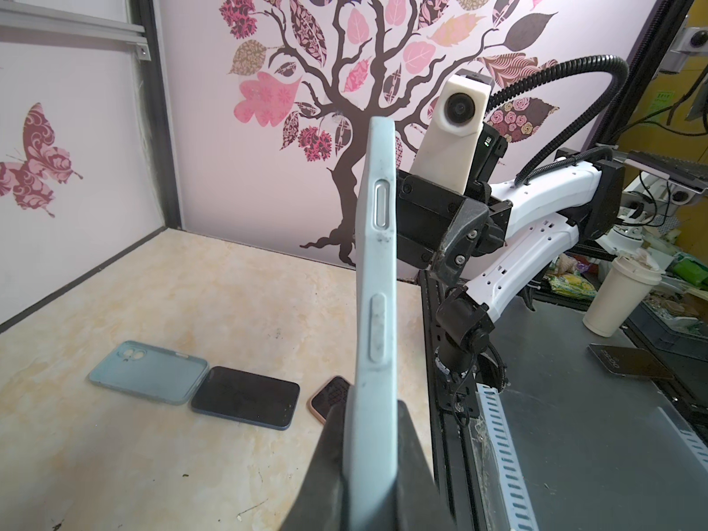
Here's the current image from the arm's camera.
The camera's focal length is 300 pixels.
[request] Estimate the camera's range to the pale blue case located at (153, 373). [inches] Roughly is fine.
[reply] The depth is 18 inches.
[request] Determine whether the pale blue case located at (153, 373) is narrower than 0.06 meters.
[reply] no
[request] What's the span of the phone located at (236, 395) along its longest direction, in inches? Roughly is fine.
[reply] Best guess, 6 inches.
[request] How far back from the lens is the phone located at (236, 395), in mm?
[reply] Close to 455 millimeters.
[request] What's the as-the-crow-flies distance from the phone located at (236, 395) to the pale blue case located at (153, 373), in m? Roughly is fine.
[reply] 0.14 meters or so.
